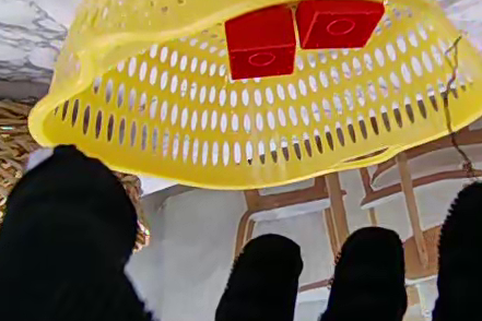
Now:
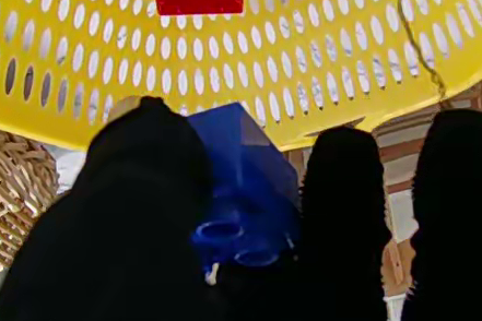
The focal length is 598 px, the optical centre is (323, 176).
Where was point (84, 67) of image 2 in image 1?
[179, 119]
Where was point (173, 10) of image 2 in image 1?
[241, 76]
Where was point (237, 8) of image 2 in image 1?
[289, 71]
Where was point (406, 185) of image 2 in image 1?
[428, 178]
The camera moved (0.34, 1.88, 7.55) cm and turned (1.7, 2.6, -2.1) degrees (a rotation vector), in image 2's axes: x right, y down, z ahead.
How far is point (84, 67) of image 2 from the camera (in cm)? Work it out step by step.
In image 1: (179, 119)
Lens distortion: small
With the camera's turn undone = (179, 119) rotated by (-1.7, -2.6, 2.1) degrees = (152, 131)
Disparity in x = 152 − 84 = 68 px
Pixels from centre = 152 − 323 = -171 px
Depth = (focal length × move right − pixels from centre × move ahead) ÷ disparity = (598 × 0.34 − (-171) × 7.55) ÷ 68 = (203.32 − (-1291.05)) ÷ 68 = 1494.37 ÷ 68 = 22.0 cm
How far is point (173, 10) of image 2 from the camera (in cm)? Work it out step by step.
In image 1: (241, 76)
Lens distortion: small
With the camera's turn undone = (241, 76) rotated by (-1.7, -2.6, 2.1) degrees = (217, 90)
Disparity in y = 90 − 10 = 80 px
Pixels from centre = 90 − 176 = -86 px
Depth = (focal length × move down − pixels from centre × move ahead) ÷ disparity = (598 × 1.88 − (-86) × 7.55) ÷ 80 = (1124.24 − (-649.3)) ÷ 80 = 1773.54 ÷ 80 = 22.2 cm
